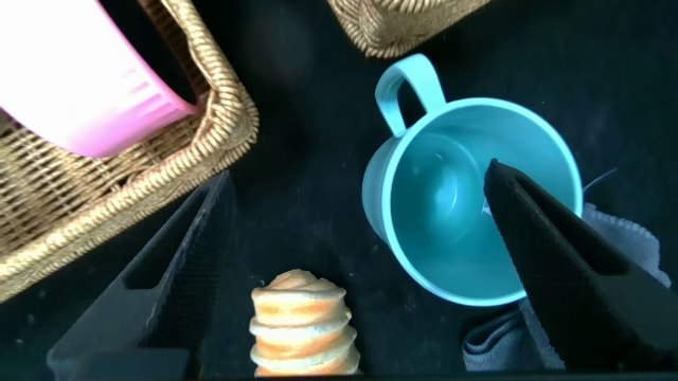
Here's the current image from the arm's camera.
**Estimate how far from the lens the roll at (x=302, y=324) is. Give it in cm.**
around 18.6 cm

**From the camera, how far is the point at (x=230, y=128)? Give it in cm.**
around 14.9 cm

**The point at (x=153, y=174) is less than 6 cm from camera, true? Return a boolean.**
false

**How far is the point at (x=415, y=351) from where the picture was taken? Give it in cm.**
around 22.6 cm

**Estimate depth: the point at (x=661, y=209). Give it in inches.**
around 9.1 in

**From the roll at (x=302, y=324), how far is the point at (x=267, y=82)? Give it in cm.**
around 14.5 cm

